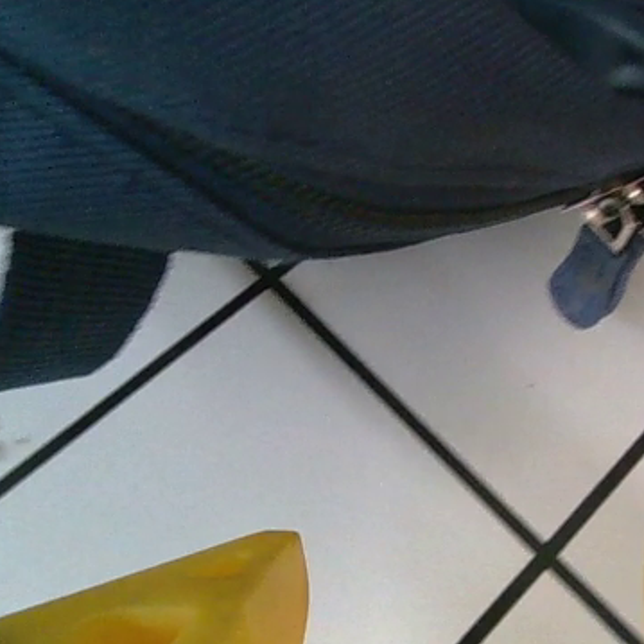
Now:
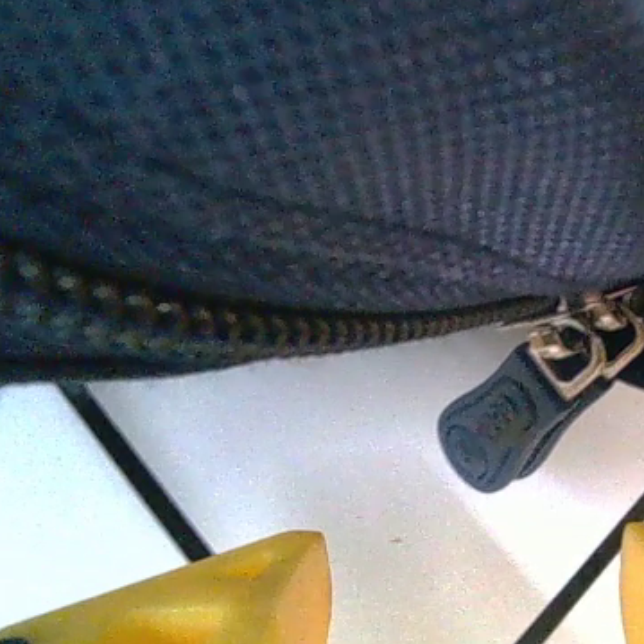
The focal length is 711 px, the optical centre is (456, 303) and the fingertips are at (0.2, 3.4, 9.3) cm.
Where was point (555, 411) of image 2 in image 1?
[613, 262]
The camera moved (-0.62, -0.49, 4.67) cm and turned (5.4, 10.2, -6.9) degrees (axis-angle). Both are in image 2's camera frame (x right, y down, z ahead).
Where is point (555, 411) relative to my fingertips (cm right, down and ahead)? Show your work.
In image 1: (613, 262)
Lens distortion: small
With the camera's turn undone = (613, 262) rotated by (-5.4, -10.2, 6.9) degrees = (484, 340)
Parallax in x = 484 - 555 = -71 px
Pixels from centre = 484 - 456 = 28 px
Depth = (focal length × move right - pixels from centre × move ahead) / parallax = (711 × (-0.62) - 28 × 4.67) / (-71) = (-440.82 - 130.76) / (-71) = -571.58 / (-71) = 8.1 cm
Right of the camera = (x - centre x) × depth / focal length = (555 - 456) × 8.1 / 711 = 1.1 cm
Down from the camera = (y - centre y) × depth / focal length = (411 - 303) × 8.1 / 711 = 1.2 cm
From the fingertips = (right, down, depth) - fingertips = (1.1, 1.2, 8.1) - (0.2, 3.4, 9.3) = (0.9, -2.2, -1.2) cm
Would closing now pinch that exact spot? no
